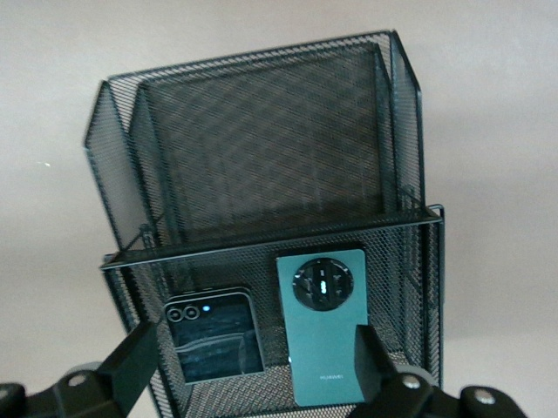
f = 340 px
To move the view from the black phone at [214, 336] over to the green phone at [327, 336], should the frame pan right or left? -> right
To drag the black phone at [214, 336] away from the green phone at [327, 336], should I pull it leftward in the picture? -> yes
